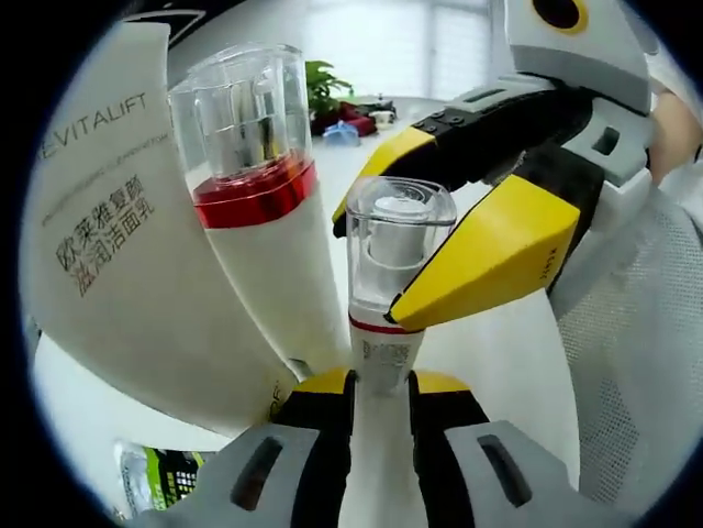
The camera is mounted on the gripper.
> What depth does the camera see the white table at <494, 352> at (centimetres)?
Its depth is about 15.0 cm.
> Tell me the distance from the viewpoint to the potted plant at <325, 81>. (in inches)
Estimated at 24.3 in.
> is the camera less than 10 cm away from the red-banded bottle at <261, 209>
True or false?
true
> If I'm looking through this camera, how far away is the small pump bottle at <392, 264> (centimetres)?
6.3 cm or so.
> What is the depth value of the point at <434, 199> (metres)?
Its depth is about 0.064 m.
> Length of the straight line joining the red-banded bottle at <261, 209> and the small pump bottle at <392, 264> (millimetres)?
Around 39 mm, point to point.
